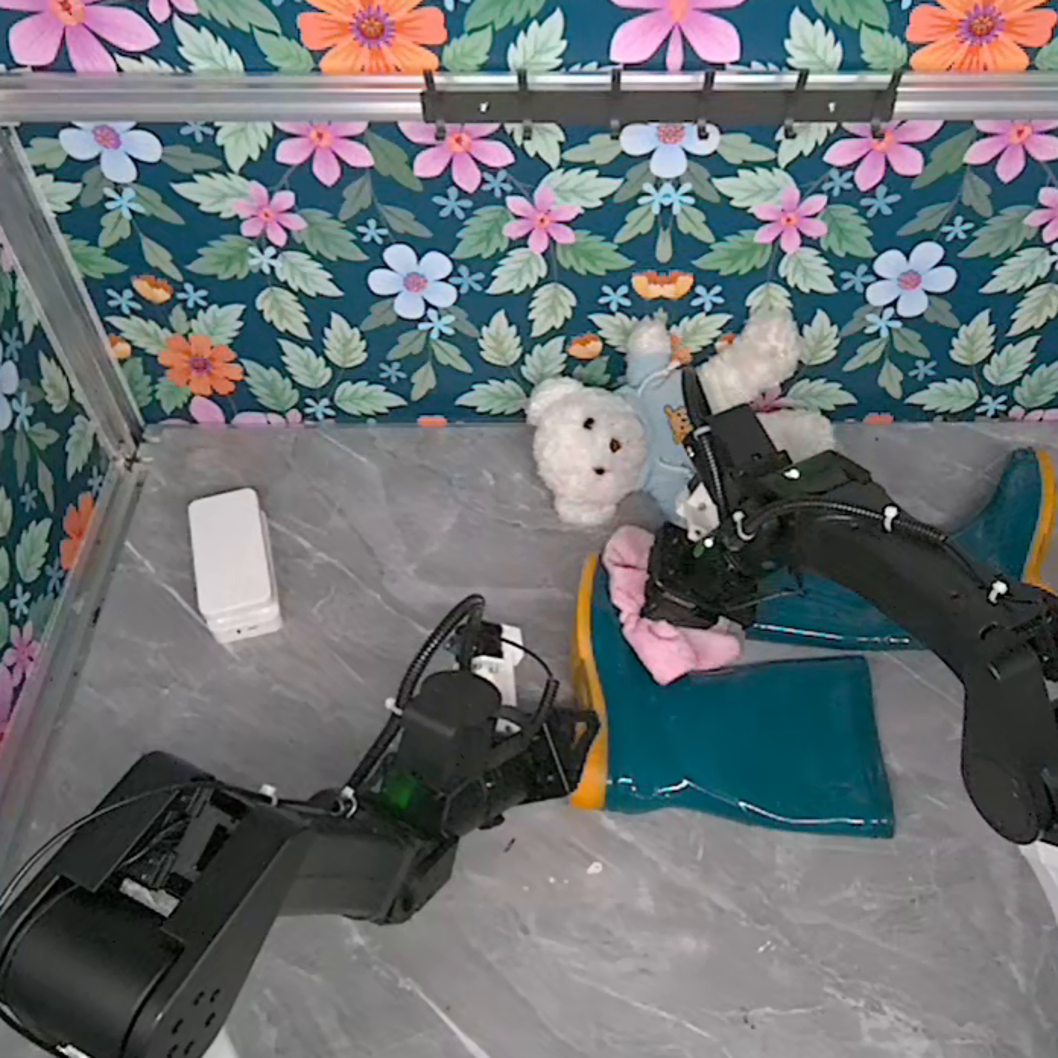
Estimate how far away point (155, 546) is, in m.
1.132
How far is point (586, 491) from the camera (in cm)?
111.2
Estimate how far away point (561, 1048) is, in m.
0.833
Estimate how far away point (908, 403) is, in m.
1.240
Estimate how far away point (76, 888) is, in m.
0.495
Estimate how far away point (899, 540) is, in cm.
71.7
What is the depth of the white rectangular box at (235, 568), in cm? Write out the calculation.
Opposite edges: (224, 492), (246, 644)
Physical size ≈ 15.7 cm
Size in pixels = √((246 - 224)² + (644 - 492)²) = 154 px
Focal length ≈ 1110 px
Depth = focal length · physical size / size in pixels = 1110 · 15.7 / 154 = 113.2 cm
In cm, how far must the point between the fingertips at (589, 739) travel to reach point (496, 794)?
14.8
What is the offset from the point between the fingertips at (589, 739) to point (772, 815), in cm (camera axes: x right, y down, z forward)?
15.2, 5.9, -2.0
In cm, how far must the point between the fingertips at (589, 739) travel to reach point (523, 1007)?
21.4
